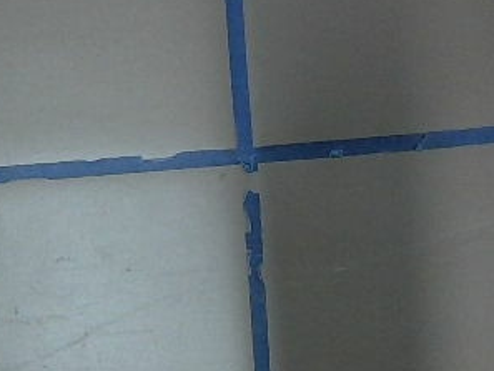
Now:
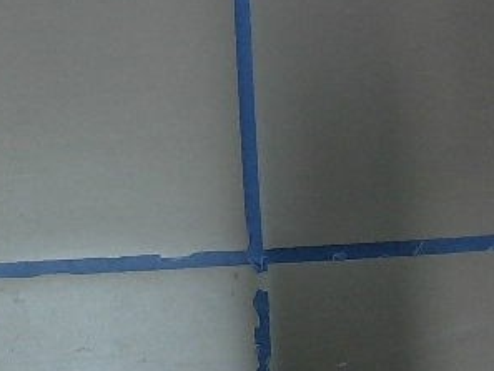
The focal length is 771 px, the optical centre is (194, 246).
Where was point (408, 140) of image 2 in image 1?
[412, 21]
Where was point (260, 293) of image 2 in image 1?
[251, 195]
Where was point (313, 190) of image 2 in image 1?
[307, 80]
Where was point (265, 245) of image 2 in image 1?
[255, 143]
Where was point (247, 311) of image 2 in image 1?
[236, 215]
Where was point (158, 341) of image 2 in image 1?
[143, 249]
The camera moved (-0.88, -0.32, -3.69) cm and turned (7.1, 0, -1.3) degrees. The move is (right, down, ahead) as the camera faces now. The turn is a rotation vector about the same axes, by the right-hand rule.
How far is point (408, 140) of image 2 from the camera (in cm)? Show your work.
In image 1: (412, 21)
Lens distortion: small
Without the rotation = (412, 21) rotated by (-7.1, 0, 1.3) degrees = (410, 126)
Parallax in y = 126 - 140 = -14 px
Pixels from centre = 126 - 246 = -120 px
Depth = (focal length * move down - pixels from centre * move ahead) / parallax = (771 * (-0.32) - (-120) * (-3.69)) / (-14) = (-246.72 - 442.8) / (-14) = -689.52 / (-14) = 49.3 cm
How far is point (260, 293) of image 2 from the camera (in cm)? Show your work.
In image 1: (251, 195)
Lens distortion: small
Without the rotation = (251, 195) rotated by (-7.1, 0, 1.3) degrees = (251, 292)
Parallax in x = 251 - 260 = -9 px, too small to triangulate
Estimated depth ≈ 50.5 cm
